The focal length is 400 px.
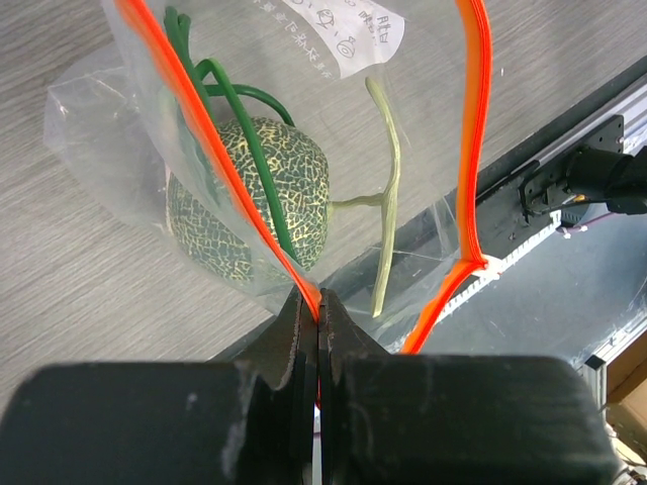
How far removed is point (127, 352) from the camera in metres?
0.361

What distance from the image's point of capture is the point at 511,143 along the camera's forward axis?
0.486m

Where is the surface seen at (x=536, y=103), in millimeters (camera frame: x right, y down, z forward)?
(259, -173, 480)

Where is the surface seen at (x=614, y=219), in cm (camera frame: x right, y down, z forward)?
(48.3, -4.2, 65.5)

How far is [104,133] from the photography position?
29.3 cm

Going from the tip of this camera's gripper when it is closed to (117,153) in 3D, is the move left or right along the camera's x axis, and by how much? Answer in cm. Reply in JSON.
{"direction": "left", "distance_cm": 15.5}

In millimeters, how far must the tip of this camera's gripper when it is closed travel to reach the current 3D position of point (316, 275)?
276

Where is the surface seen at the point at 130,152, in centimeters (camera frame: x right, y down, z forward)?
(-15.0, -7.2, 30.5)

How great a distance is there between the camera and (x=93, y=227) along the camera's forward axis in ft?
1.022

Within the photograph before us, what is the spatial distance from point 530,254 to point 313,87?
16.52 inches

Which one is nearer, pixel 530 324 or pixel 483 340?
pixel 483 340

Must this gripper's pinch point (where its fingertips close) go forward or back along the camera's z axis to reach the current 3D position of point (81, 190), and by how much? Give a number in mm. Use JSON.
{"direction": "forward", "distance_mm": 149}

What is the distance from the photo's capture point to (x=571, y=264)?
64.5 cm

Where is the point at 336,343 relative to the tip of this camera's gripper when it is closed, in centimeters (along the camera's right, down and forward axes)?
(0.6, 0.4, -6.0)

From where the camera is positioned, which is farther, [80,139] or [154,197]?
[154,197]

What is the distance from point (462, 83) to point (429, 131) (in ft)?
0.203

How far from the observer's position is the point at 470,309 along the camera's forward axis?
56.8 cm

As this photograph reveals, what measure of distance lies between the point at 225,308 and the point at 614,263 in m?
0.697

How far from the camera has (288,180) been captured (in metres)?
0.239

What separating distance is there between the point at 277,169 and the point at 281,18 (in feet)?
0.523

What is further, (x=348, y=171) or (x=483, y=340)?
(x=483, y=340)

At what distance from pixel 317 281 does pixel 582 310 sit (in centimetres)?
56.5

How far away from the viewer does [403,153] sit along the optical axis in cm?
41.8

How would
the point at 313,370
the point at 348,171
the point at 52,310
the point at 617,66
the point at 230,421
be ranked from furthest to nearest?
the point at 617,66 → the point at 348,171 → the point at 52,310 → the point at 313,370 → the point at 230,421

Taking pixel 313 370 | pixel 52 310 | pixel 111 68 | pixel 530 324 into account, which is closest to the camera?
pixel 313 370

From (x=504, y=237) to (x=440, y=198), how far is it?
0.465 feet

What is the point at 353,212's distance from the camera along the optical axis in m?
0.417
